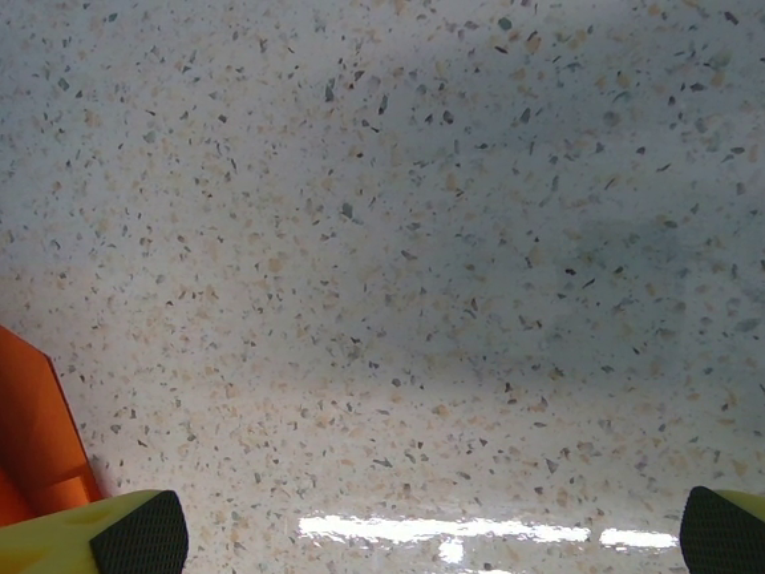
Work out how far left or right the orange paper plane at column 33, row 432 is from the claw. Roughly is fine. Close to 0.14 metres left.
